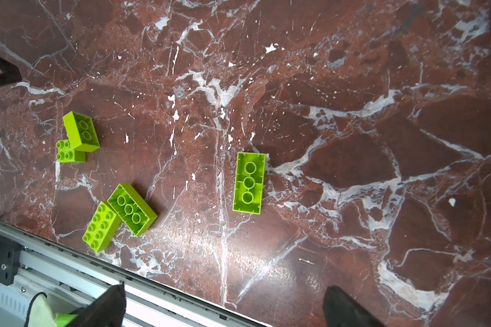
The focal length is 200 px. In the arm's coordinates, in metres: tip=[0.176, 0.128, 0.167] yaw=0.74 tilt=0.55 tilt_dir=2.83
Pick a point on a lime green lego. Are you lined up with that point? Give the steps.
Lime green lego: pixel (250, 175)
Going straight down, the gripper lands at: (257, 223)
Gap right in the picture ≈ -0.007 m
Gap up in the picture ≈ 0.056 m
Picture right, in the arm's axes = (cos(yaw), sin(yaw)) = (cos(0.74), sin(0.74)) = (0.738, 0.674)
Picture up, in the arm's axes = (-sin(yaw), cos(yaw)) = (-0.674, 0.738)
Move = gap right * picture right + gap up * picture up = -0.007 * (0.738, 0.674) + 0.056 * (-0.674, 0.738) = (-0.043, 0.037) m
New position = tip + move = (0.176, 0.128) + (-0.043, 0.037) = (0.133, 0.165) m
Length of the move = sqrt((-0.043)^2 + 0.037^2) = 0.057 m
Lined up (within 0.02 m)? 0.057 >= 0.02, so no
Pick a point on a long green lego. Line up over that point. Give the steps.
Long green lego: pixel (67, 155)
Going straight down, the gripper lands at: (257, 223)
Gap right in the picture ≈ -0.276 m
Gap up in the picture ≈ 0.087 m
Picture right, in the arm's axes = (cos(yaw), sin(yaw)) = (cos(0.74), sin(0.74)) = (0.738, 0.674)
Picture up, in the arm's axes = (-sin(yaw), cos(yaw)) = (-0.674, 0.738)
Move = gap right * picture right + gap up * picture up = -0.276 * (0.738, 0.674) + 0.087 * (-0.674, 0.738) = (-0.262, -0.122) m
New position = tip + move = (0.176, 0.128) + (-0.262, -0.122) = (-0.086, 0.006) m
Length of the move = sqrt((-0.262)^2 + (-0.122)^2) = 0.289 m
Lined up already (within 0.02 m)? 0.289 >= 0.02, so no
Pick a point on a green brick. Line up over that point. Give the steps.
Green brick: pixel (79, 125)
Going straight down, the gripper lands at: (257, 223)
Gap right in the picture ≈ -0.251 m
Gap up in the picture ≈ 0.126 m
Picture right, in the arm's axes = (cos(yaw), sin(yaw)) = (cos(0.74), sin(0.74)) = (0.738, 0.674)
Picture up, in the arm's axes = (-sin(yaw), cos(yaw)) = (-0.674, 0.738)
Move = gap right * picture right + gap up * picture up = -0.251 * (0.738, 0.674) + 0.126 * (-0.674, 0.738) = (-0.270, -0.076) m
New position = tip + move = (0.176, 0.128) + (-0.270, -0.076) = (-0.094, 0.052) m
Length of the move = sqrt((-0.270)^2 + (-0.076)^2) = 0.280 m
Lined up already (within 0.02 m)? 0.280 >= 0.02, so no
